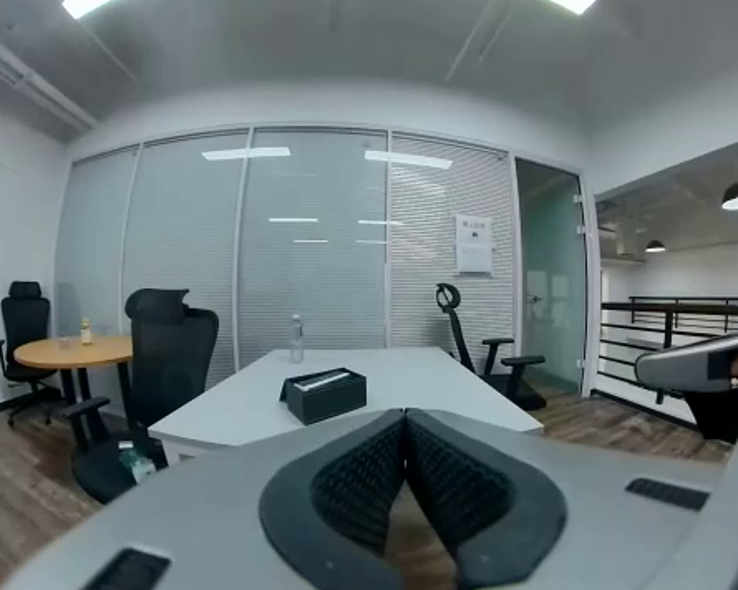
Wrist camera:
estimated depth of the tissue holder seen at <324, 393> - 0.64 m
estimated depth of the spot at <518, 416> - 0.56 m
estimated depth of the spot at <264, 415> - 0.65 m
estimated depth of the spot at <372, 173> - 1.77 m
estimated depth of the spot at <375, 289> - 1.77 m
estimated depth of the spot at <513, 82> - 1.84 m
3D dist the spot at <513, 82> to the spot at <375, 75> - 1.44 m
the spot at <184, 247> range from camera - 1.68 m
